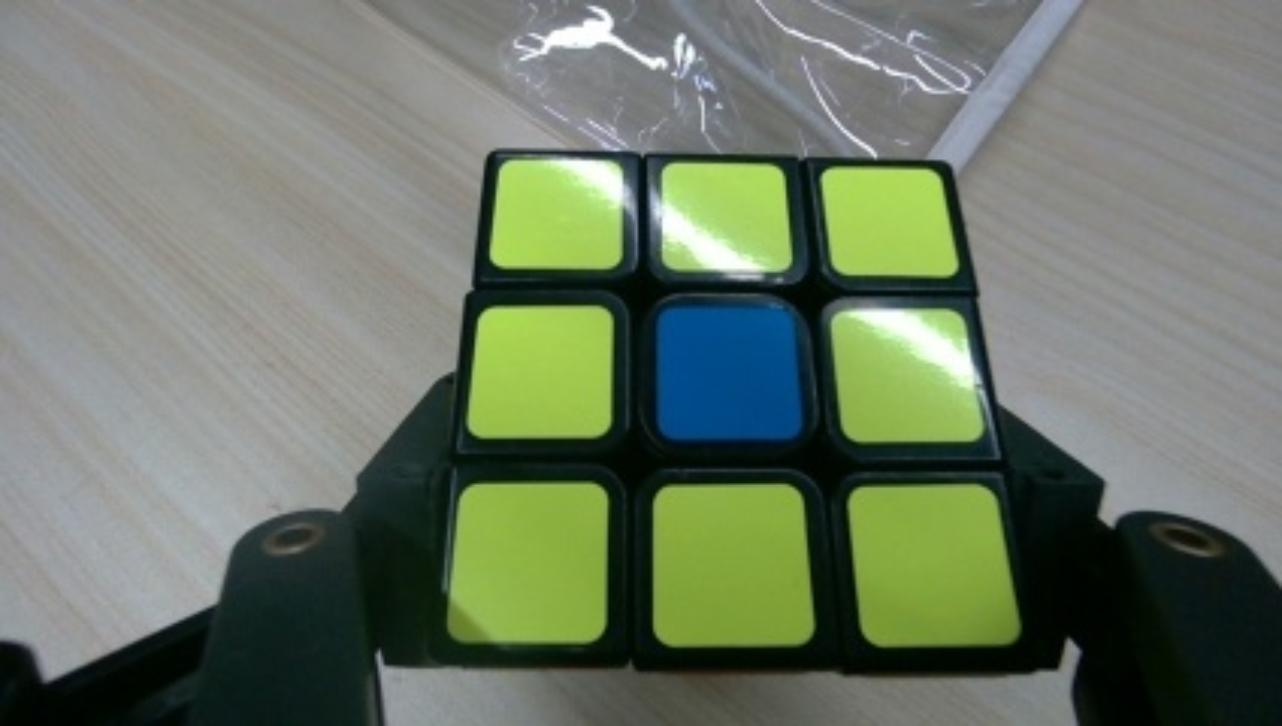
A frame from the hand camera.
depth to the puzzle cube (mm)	64
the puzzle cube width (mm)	55
